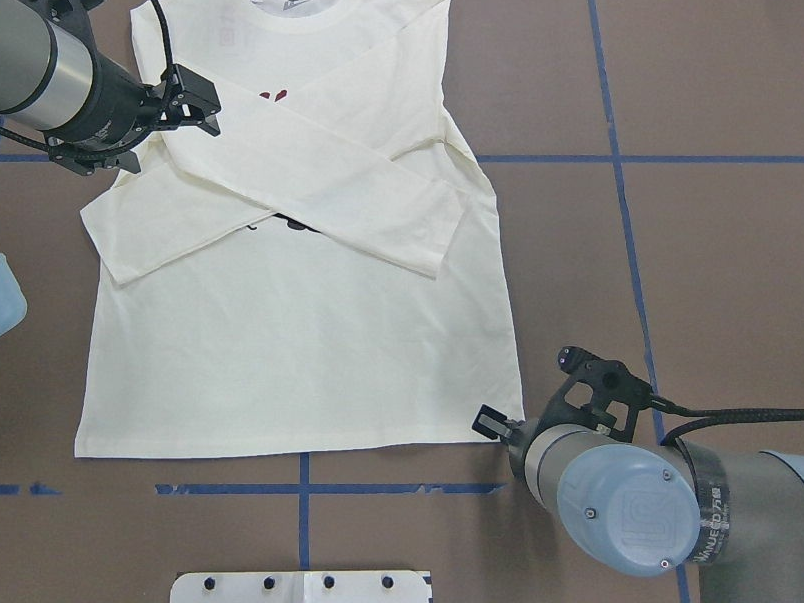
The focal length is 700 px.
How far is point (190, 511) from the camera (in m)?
0.751
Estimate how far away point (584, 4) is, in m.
0.989
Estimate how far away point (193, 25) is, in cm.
96.9
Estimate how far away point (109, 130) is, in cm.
54.5
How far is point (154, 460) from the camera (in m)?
0.764
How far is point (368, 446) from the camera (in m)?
0.771
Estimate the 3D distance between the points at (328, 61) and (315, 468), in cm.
52.4
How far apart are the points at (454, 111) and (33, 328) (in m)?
0.590
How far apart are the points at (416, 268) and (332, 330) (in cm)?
12.7
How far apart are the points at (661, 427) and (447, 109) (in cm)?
45.9
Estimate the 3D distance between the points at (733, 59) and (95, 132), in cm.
87.1
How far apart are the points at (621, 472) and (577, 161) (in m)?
0.542
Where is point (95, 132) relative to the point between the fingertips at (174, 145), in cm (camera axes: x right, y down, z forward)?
-2.9, 1.0, -14.6
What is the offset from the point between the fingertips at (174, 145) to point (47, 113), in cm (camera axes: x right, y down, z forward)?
-4.8, 0.4, -19.1
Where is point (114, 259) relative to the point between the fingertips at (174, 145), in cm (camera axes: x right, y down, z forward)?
-10.6, 11.5, 15.8
